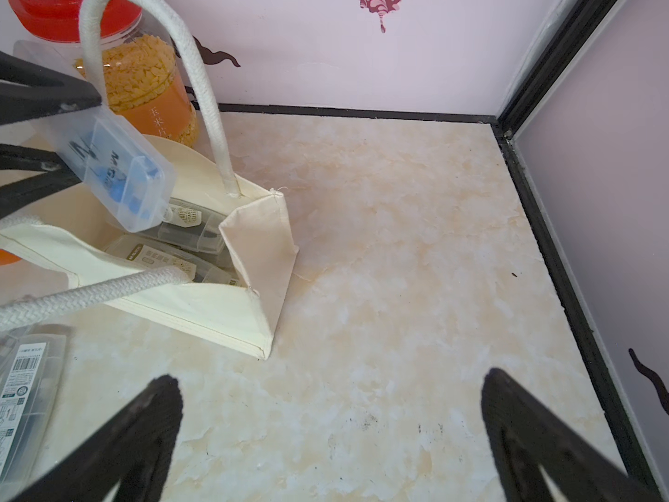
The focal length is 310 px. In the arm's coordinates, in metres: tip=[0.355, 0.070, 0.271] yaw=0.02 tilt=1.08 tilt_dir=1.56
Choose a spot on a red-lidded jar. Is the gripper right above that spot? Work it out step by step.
Red-lidded jar: pixel (138, 72)
Where the gripper would land: (315, 432)
Error right in the picture ≈ -0.210 m
Error up in the picture ≈ 0.302 m
Picture right, in the arm's axes = (cos(yaw), sin(yaw)) = (cos(0.02), sin(0.02)) = (1.000, 0.020)
Picture up, in the arm's axes = (-sin(yaw), cos(yaw)) = (-0.020, 1.000)
Move = error right × picture right + error up × picture up = -0.210 × (1.000, 0.020) + 0.302 × (-0.020, 1.000) = (-0.216, 0.298) m
Target = tip + move = (0.355, 0.070) + (-0.216, 0.298) = (0.139, 0.368) m
Distance to move = √((-0.216)² + 0.298²) = 0.368 m
Lined up (within 0.02 m)? 0.368 ≥ 0.02, so no
